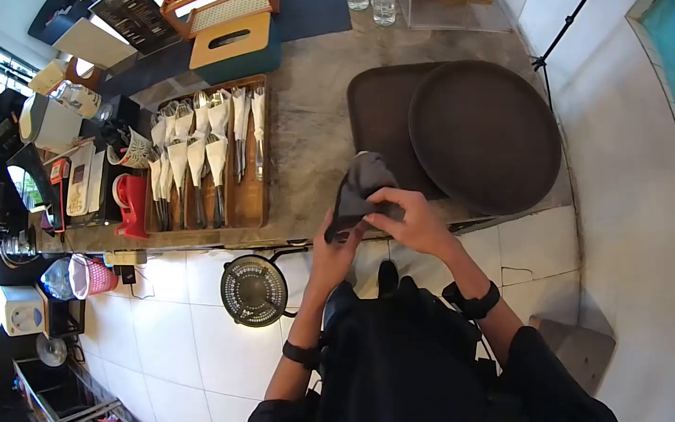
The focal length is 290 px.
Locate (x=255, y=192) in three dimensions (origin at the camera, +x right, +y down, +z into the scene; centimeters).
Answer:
(-17.5, -3.9, 59.7)

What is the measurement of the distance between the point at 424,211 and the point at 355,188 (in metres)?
0.113

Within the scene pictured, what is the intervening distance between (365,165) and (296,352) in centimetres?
30.4

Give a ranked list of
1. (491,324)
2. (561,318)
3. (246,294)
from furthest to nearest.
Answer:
(561,318) > (246,294) > (491,324)

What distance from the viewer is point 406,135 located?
1.797ft

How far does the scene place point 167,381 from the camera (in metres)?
1.685

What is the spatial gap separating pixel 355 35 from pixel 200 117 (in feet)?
1.404

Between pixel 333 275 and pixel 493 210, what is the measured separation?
1.161 feet

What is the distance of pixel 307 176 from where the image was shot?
589mm

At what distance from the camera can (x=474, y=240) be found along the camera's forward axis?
145.6 centimetres

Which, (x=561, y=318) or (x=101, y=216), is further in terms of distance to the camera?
(x=561, y=318)

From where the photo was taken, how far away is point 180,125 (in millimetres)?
606

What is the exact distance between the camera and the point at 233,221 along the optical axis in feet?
1.954

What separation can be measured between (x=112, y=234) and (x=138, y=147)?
0.919ft

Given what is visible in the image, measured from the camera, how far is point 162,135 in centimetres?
61.8

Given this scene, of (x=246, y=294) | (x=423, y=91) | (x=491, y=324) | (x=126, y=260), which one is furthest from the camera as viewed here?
(x=246, y=294)

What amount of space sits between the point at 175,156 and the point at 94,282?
1.869m

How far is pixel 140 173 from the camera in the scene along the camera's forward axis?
0.671 meters

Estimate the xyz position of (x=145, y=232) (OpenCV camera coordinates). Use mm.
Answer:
(-478, 53, 603)

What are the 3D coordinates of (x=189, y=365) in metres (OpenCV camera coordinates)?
(-1.044, 1.100, 1.630)

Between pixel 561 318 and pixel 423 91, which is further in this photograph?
pixel 561 318

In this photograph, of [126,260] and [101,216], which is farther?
[126,260]

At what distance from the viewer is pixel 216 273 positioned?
163.2 cm
